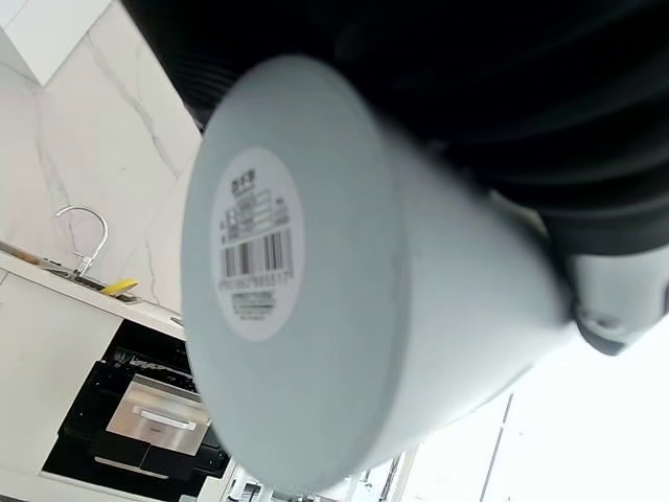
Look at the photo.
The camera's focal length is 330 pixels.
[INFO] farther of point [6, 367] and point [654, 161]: point [6, 367]
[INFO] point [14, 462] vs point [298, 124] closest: point [298, 124]
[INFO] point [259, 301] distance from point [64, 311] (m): 1.51
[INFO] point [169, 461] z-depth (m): 1.04
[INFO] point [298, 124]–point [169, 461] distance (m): 1.29
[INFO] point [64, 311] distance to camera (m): 1.19
